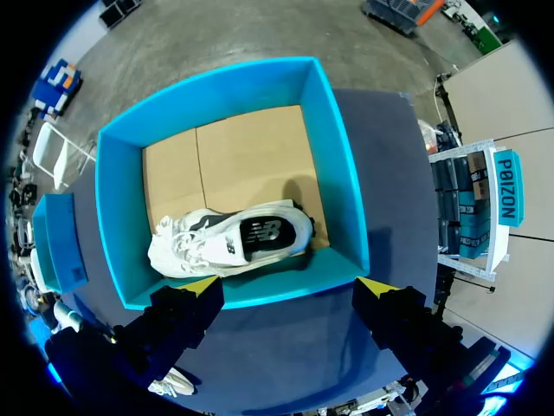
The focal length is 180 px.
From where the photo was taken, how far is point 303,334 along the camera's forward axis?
341 mm

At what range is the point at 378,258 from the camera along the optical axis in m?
0.351

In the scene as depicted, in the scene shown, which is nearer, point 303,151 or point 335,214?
point 335,214

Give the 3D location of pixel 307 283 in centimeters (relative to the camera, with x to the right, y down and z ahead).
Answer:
(2.2, 8.4, 20.5)

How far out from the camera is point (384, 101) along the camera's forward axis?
1.114ft

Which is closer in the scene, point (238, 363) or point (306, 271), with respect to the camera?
point (306, 271)

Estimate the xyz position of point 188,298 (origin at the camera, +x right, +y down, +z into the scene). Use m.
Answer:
(-0.046, 0.039, 0.067)

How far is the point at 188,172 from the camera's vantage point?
305mm

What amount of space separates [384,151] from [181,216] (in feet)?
1.448

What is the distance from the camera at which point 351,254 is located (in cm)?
23.6

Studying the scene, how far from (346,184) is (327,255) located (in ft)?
0.437

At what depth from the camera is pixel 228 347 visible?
32.8 cm

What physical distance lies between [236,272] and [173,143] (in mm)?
285

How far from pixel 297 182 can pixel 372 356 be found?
525 mm

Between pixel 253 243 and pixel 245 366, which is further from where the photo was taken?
pixel 245 366

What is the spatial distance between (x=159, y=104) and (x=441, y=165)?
1.509m

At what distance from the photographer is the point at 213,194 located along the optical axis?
31.3 cm

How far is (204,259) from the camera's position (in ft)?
0.743

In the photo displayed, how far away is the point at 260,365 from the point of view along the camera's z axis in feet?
1.105

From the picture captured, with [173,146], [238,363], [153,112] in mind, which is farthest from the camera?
[238,363]

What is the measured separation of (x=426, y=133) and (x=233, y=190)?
1341 millimetres

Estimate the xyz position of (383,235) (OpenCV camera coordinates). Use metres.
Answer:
(0.200, 0.047, 0.350)

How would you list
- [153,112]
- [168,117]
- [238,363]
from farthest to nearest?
[238,363]
[168,117]
[153,112]
